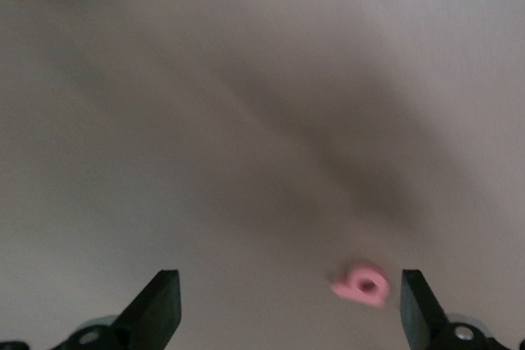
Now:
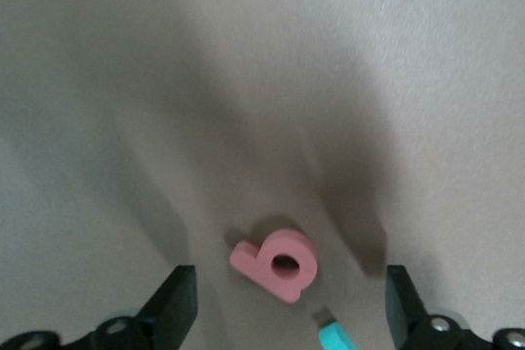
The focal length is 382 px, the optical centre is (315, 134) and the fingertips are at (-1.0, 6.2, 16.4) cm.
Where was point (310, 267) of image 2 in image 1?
[381, 285]
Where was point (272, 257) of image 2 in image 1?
[355, 283]
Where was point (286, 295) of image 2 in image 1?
[374, 304]
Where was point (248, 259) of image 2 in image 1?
[343, 287]
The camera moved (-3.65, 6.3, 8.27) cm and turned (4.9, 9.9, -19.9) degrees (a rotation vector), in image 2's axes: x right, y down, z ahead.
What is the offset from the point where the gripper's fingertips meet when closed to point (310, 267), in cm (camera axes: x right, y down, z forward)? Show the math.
In image 1: (381, 285)
Lens distortion: small
With the camera's turn undone = (381, 285) rotated by (-4.9, -9.9, 19.9) degrees = (254, 326)
Parallax in y = 326 - 267 = 59 px
Pixels from centre = 326 - 134 = 192 px
Depth = (focal length * move down - pixels from centre * move ahead) / parallax = (382 * 6.3 - 192 * 8.27) / 59 = (2406.6 - 1587.84) / 59 = 818.76 / 59 = 13.9 cm
Right of the camera = (x - centre x) * depth / focal length = (310 - 315) * 13.9 / 382 = -0.2 cm
Down from the camera = (y - centre y) * depth / focal length = (267 - 134) * 13.9 / 382 = 4.8 cm
From the fingertips = (right, down, depth) - fingertips = (-0.2, 4.8, 13.9) - (-1.0, 6.2, 16.4) = (0.8, -1.4, -2.5) cm
If I closed now, would that point be between the fingertips? maybe
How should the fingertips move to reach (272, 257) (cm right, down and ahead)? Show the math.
In image 1: (355, 283)
Lens distortion: small
With the camera's turn undone = (355, 283) rotated by (-4.9, -9.9, 19.9) degrees = (229, 316)
Parallax in y = 316 - 257 = 59 px
Pixels from centre = 316 - 134 = 182 px
Depth = (focal length * move down - pixels from centre * move ahead) / parallax = (382 * 6.3 - 182 * 8.27) / 59 = (2406.6 - 1505.14) / 59 = 901.46 / 59 = 15.3 cm
Right of the camera = (x - centre x) * depth / focal length = (272 - 315) * 15.3 / 382 = -1.7 cm
Down from the camera = (y - centre y) * depth / focal length = (257 - 134) * 15.3 / 382 = 4.9 cm
From the fingertips = (right, down, depth) - fingertips = (-1.7, 4.9, 15.3) - (-1.0, 6.2, 16.4) = (-0.7, -1.3, -1.1) cm
If I closed now, would that point be between the fingertips? maybe
